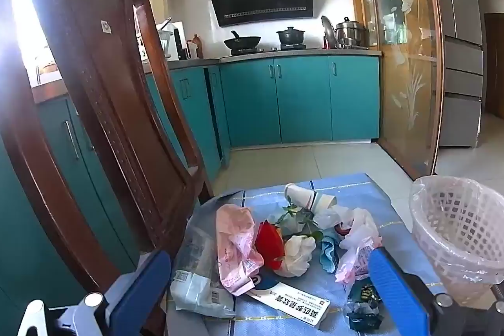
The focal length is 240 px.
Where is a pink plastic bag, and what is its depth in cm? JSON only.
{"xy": [239, 261], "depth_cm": 31.4}
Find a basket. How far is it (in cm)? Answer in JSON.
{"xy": [464, 224], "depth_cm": 42.4}
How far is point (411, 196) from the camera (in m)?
0.387
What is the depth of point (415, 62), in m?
1.098
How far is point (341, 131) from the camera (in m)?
1.871
